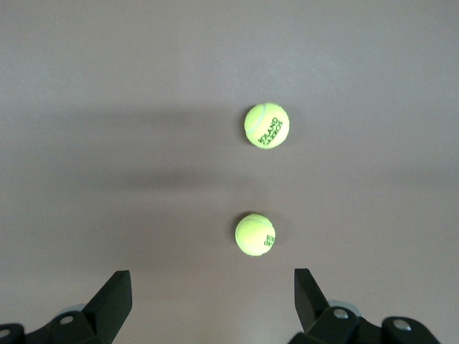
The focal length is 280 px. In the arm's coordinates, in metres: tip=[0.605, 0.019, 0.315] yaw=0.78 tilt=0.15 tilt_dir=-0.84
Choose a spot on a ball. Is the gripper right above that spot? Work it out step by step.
Ball: at (267, 125)
Going straight down, the gripper lands at: (223, 159)
Gap right in the picture ≈ 0.064 m
Gap up in the picture ≈ 0.062 m
Picture right, in the arm's axes = (cos(yaw), sin(yaw)) = (cos(0.78), sin(0.78)) = (0.711, 0.703)
Picture up, in the arm's axes = (-sin(yaw), cos(yaw)) = (-0.703, 0.711)
Move = gap right · picture right + gap up · picture up = 0.064 · (0.711, 0.703) + 0.062 · (-0.703, 0.711) = (0.002, 0.089) m
Target = tip + move = (0.605, 0.019) + (0.002, 0.089) = (0.607, 0.108) m
Distance to move = √(0.002² + 0.089²) = 0.089 m
Lined up (within 0.02 m)? 0.089 ≥ 0.02, so no
